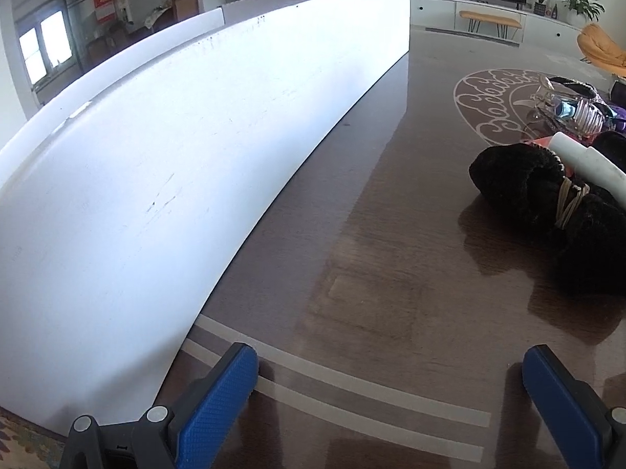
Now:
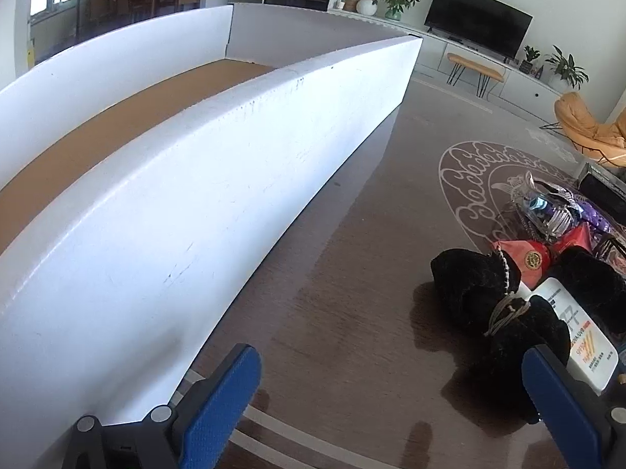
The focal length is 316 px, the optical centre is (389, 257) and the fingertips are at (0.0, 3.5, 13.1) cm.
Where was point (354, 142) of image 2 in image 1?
[360, 86]
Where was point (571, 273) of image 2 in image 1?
[611, 153]
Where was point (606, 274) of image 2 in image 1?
out of view
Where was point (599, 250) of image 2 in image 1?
out of view
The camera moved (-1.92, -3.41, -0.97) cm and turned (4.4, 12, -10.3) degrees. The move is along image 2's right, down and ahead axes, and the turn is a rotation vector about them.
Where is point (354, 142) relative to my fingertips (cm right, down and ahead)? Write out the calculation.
Same point in image 1: (360, 86)
Lens distortion: too large to triangulate
Estimated depth ≈ 24.6 cm
Right of the camera ≈ -2.8 cm
Down from the camera ≈ -9.5 cm
Offset = (right, down, depth) − fingertips = (-2.8, -9.5, 24.6) − (0.0, 3.5, 13.1) = (-2.8, -13.0, 11.5) cm
Between the fingers? no
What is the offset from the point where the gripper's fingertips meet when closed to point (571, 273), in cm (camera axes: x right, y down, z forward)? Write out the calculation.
Same point in image 1: (611, 153)
Lens distortion: too large to triangulate
Estimated depth ≈ 18.4 cm
Right of the camera ≈ 12.1 cm
Down from the camera ≈ 1.0 cm
Offset = (right, down, depth) − fingertips = (12.1, 1.0, 18.4) − (0.0, 3.5, 13.1) = (12.1, -2.5, 5.3) cm
Between the fingers? no
